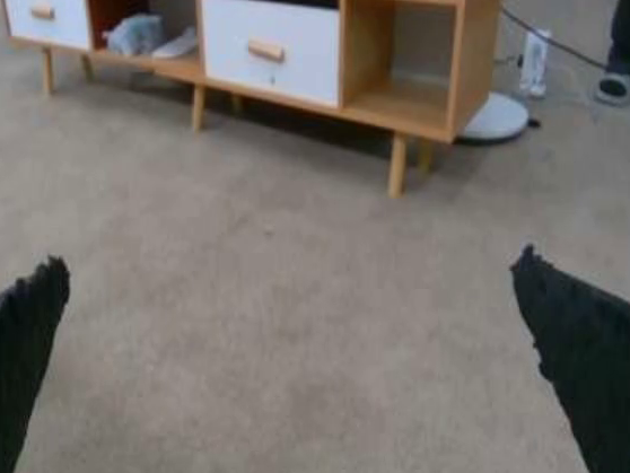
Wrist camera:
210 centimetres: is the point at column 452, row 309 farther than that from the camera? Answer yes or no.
No.

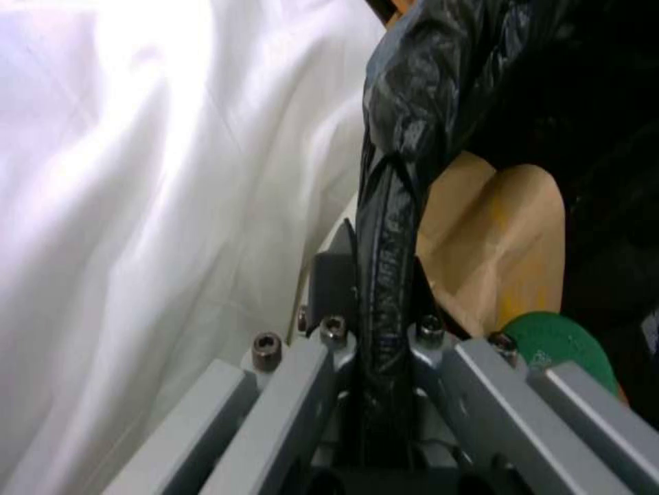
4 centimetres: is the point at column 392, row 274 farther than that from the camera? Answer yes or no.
Yes.

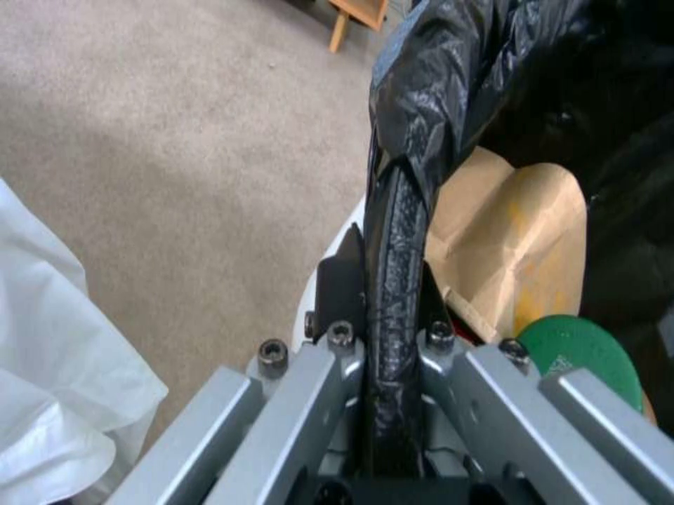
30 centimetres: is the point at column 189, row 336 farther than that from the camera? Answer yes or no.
Yes.

